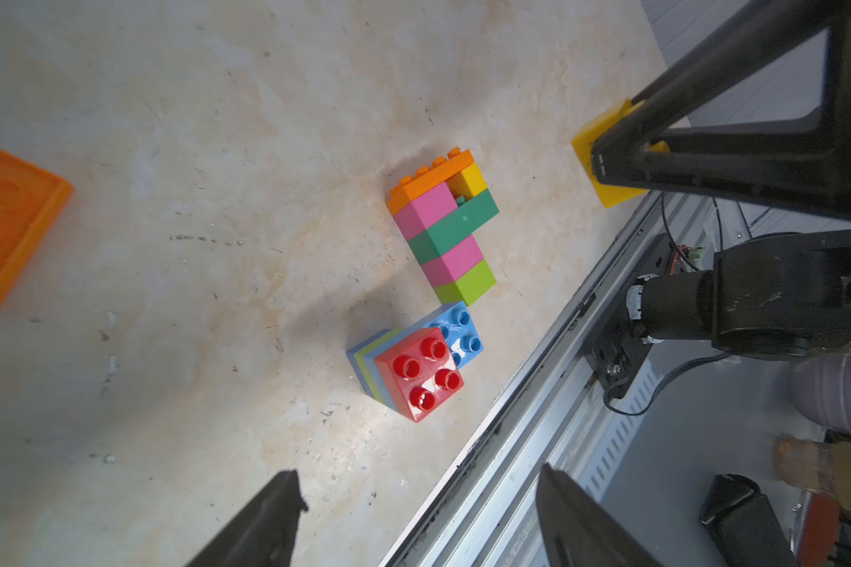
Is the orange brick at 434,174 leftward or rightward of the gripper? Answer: The orange brick at 434,174? right.
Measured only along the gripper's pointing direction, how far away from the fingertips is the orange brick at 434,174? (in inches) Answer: Something like 6.3 inches.
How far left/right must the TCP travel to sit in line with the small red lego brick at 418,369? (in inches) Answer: 0.1 inches to the right, roughly.
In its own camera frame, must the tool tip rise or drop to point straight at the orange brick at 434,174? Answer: Up.
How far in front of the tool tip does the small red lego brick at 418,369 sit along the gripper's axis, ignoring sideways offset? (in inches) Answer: Around 2.1 inches to go.
